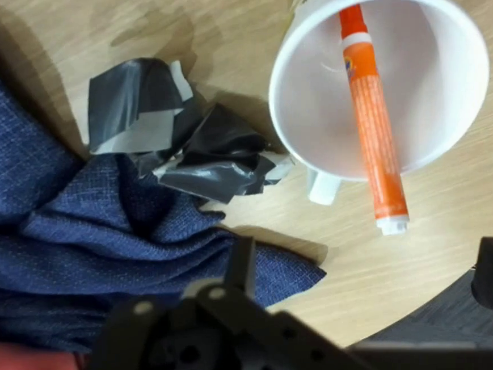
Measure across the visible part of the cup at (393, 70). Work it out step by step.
Actual size ≈ 9.1 cm
Edge pixels: (272, 120), (481, 36)
Apparent size = √((481 − 272)² + (120 − 36)²) = 225 px
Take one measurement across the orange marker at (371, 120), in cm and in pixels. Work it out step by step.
Actual size ≈ 1.5 cm
Edge pixels: (356, 123), (388, 117)
Apparent size = √((388 − 356)² + (123 − 117)²) = 33 px
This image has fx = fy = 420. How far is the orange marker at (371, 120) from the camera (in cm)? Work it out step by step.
Distance from the camera = focal length × actual size ÷ apparent size = 420 × 1.5 ÷ 33 = 19.1 cm
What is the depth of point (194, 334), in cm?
11.3
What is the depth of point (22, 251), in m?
0.315
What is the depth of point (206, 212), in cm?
31.9
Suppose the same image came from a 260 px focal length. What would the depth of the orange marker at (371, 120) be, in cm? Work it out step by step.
Distance from the camera = focal length × actual size ÷ apparent size = 260 × 1.5 ÷ 33 = 11.8 cm
